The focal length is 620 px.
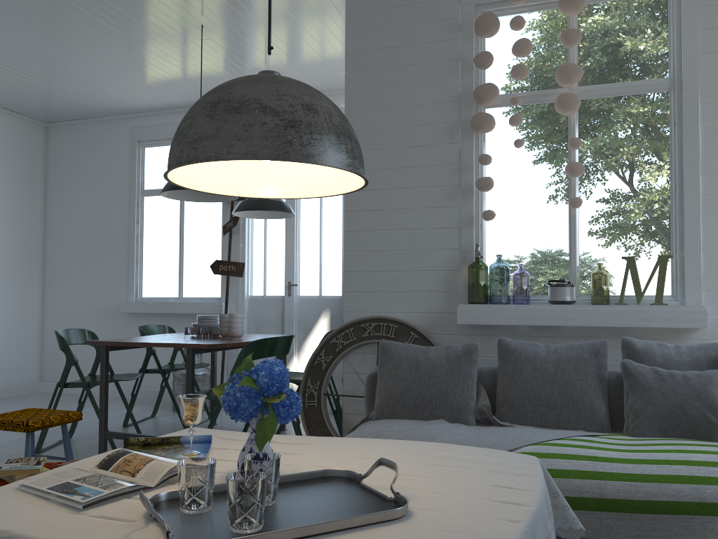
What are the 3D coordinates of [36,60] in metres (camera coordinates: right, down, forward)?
(-3.27, -2.24, 6.31)

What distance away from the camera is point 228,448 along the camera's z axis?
2220 mm

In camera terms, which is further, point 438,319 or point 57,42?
point 57,42

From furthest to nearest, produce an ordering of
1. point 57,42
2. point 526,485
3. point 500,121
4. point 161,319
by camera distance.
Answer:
point 161,319 → point 57,42 → point 500,121 → point 526,485

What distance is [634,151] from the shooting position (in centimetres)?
403

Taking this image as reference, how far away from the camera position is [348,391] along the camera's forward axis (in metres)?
4.53

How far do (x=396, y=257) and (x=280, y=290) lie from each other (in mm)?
3197

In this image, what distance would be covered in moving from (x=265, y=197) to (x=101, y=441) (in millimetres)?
3414

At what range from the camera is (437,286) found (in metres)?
4.35

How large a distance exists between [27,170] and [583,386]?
7.70m

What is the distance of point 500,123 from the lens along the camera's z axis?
432 centimetres

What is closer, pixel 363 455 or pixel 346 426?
pixel 363 455

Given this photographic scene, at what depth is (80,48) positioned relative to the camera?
19.7 ft

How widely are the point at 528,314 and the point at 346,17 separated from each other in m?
2.56

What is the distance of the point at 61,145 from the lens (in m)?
8.47

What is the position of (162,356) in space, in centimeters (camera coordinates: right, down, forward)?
(-248, 95, 783)

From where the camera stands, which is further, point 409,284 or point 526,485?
point 409,284

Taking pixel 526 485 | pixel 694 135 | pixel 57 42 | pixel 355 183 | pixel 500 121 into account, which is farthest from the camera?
pixel 57 42

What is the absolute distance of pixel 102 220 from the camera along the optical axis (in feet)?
26.9

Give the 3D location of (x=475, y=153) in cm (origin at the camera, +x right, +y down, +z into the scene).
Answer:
(81, -88, 432)

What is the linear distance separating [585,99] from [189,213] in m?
5.21

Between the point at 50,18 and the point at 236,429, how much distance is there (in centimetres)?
404

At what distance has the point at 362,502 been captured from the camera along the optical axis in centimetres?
159
